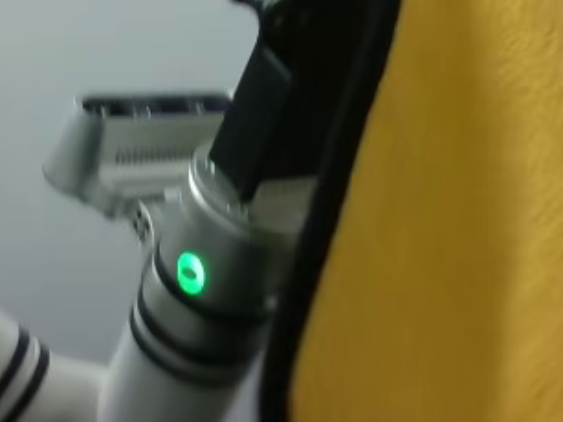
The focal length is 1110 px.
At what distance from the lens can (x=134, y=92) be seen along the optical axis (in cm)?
73.0

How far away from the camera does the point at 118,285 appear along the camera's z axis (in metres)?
0.735

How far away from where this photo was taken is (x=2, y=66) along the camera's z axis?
72.0 cm

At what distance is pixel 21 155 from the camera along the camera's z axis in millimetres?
724

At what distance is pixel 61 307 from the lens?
731 millimetres

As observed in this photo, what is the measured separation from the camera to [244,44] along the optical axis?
739 mm

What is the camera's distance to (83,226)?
2.397 ft

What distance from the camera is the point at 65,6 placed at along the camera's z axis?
723 mm
